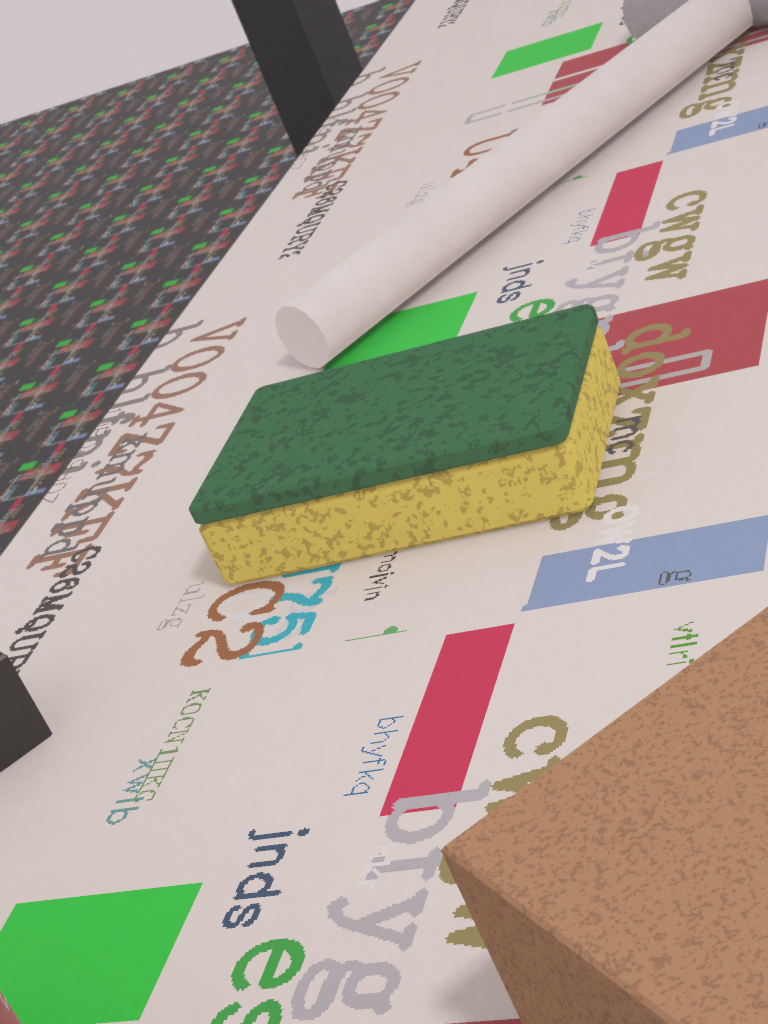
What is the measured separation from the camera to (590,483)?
0.471 m

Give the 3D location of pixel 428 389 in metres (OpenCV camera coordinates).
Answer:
(0.013, -0.034, 0.505)

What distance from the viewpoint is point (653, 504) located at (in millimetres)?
461

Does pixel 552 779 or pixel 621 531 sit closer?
pixel 552 779

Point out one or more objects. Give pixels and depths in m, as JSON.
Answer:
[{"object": "sponge", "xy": [413, 448], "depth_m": 0.477}]

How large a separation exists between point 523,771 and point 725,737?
0.314 feet

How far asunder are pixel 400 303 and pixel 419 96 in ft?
0.887

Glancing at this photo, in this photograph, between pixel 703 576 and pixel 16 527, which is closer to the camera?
pixel 703 576

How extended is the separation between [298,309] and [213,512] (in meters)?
0.135

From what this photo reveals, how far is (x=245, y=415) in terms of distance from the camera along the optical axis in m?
0.539

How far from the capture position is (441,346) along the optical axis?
0.528 m

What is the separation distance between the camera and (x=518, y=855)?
29.0 cm

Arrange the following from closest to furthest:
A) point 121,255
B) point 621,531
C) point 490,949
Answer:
point 490,949
point 621,531
point 121,255

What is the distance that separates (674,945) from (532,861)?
34 mm

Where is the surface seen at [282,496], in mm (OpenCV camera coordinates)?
(-28, -4, 487)

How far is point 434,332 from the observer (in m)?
0.614

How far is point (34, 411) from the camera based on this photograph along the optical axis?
3.206 metres

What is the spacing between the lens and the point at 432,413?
0.491 m
